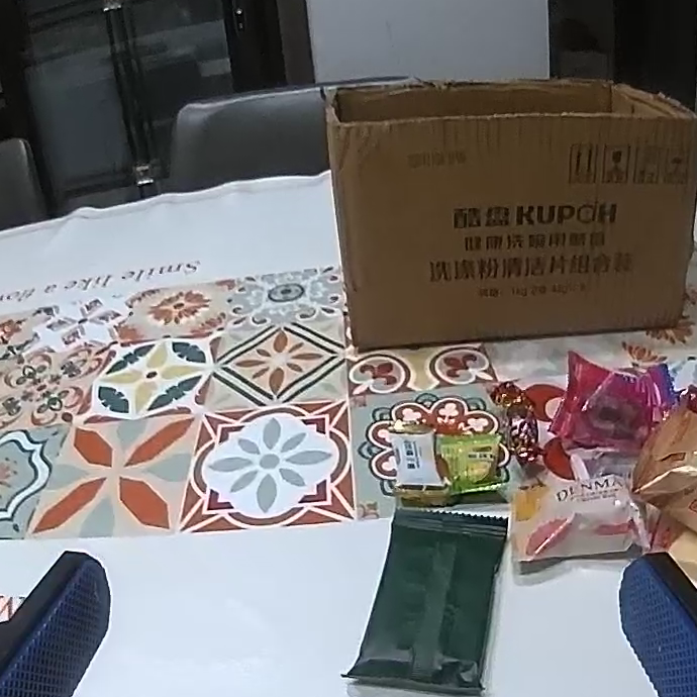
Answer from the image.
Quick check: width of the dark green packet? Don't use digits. five centimetres
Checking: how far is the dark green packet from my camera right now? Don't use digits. twenty-two centimetres
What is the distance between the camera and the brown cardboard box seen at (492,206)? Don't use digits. thirty-four centimetres
